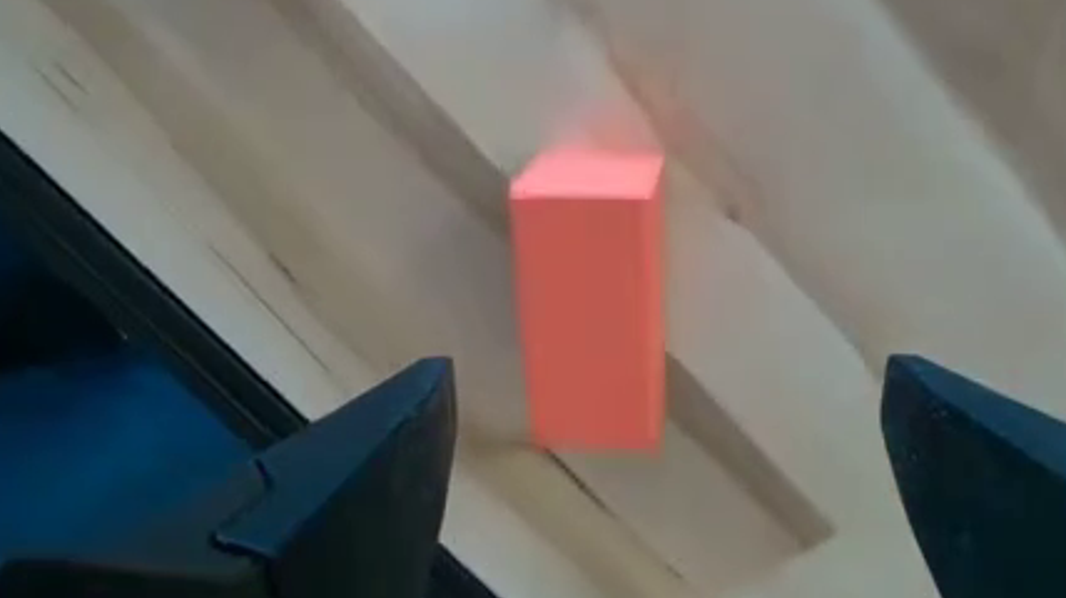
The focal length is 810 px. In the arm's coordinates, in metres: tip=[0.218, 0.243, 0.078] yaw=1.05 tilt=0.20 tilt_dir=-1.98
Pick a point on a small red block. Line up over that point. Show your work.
Small red block: at (586, 300)
Where the gripper would land: (721, 197)
Offset right in the picture ~ -0.024 m
Offset up in the picture ~ -0.014 m
Picture right, in the arm's axes = (cos(yaw), sin(yaw)) = (cos(1.05), sin(1.05)) = (0.498, 0.867)
Picture up, in the arm's axes = (-sin(yaw), cos(yaw)) = (-0.867, 0.498)
Move = offset right * picture right + offset up * picture up = -0.024 * (0.498, 0.867) + (-0.014) * (-0.867, 0.498) = (0.000, -0.028) m
Goal = tip + move = (0.218, 0.243) + (0.000, -0.028) = (0.218, 0.215) m
Distance to move = sqrt(0.000**2 + (-0.028)**2) = 0.028 m
Lined up before moving (within 0.02 m)? 0.028 >= 0.02, so no
